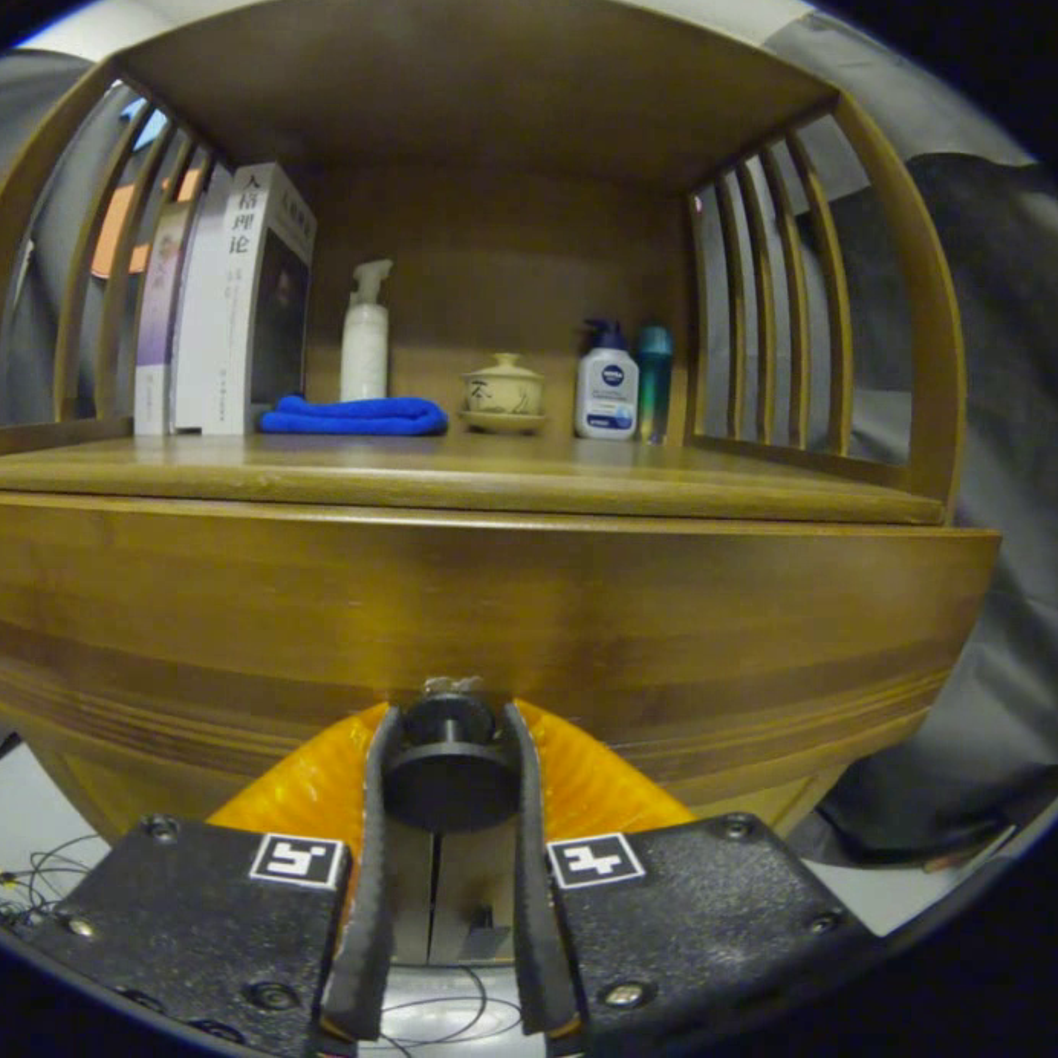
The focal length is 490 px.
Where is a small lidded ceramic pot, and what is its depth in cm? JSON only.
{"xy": [503, 392], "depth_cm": 41.5}
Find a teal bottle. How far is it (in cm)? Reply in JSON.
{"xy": [655, 373], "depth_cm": 46.7}
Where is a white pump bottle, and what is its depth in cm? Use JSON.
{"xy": [364, 334], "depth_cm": 42.8}
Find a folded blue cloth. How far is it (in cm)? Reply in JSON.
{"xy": [355, 415], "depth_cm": 35.2}
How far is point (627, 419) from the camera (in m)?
0.464
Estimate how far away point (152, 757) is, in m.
0.151
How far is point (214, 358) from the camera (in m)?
0.316
